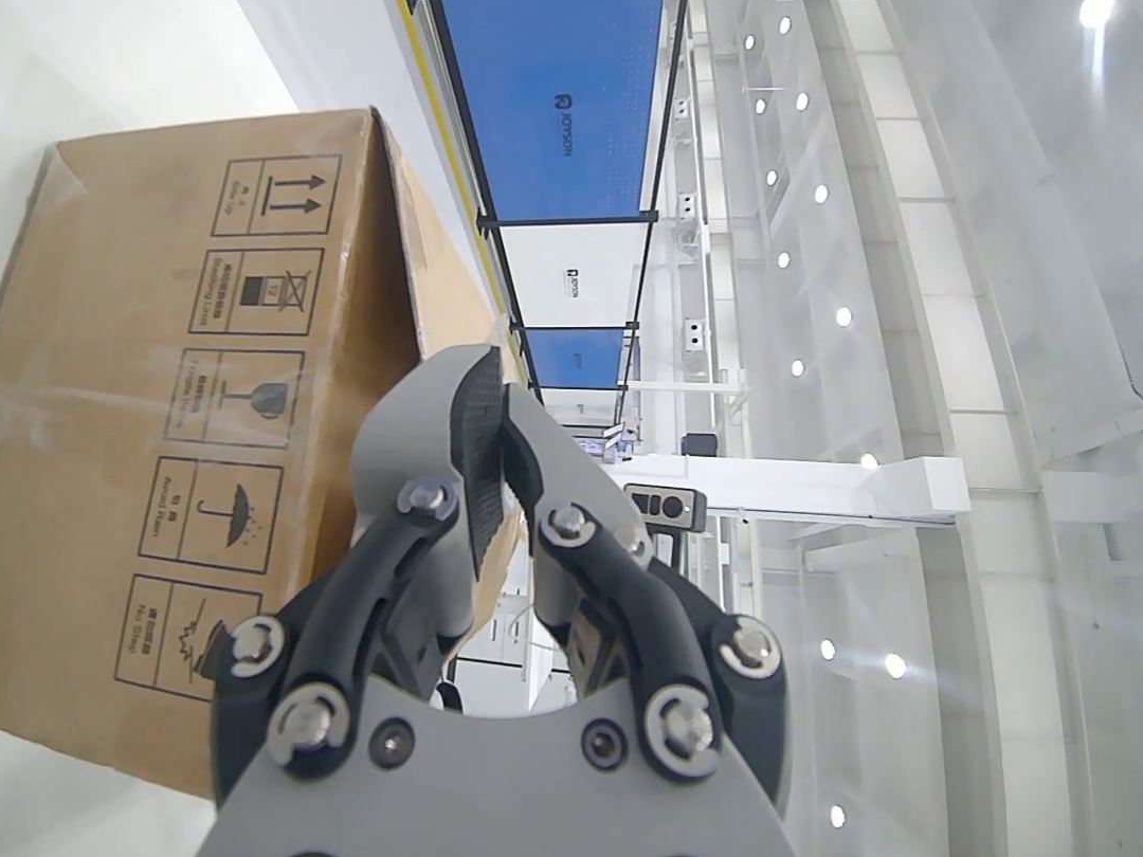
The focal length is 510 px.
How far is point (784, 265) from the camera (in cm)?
617.4
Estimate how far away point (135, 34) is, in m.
0.257
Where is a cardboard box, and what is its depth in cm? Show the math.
Position in the image: (212, 304)
Edges: (89, 759), (321, 114)
Span in pixels = √((321 - 89)² + (759 - 114)²) = 685 px
Actual span ≈ 23.6 cm
Distance = focal length · actual span / span in pixels = 510 · 23.6 / 685 = 17.6 cm
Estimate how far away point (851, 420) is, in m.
5.180
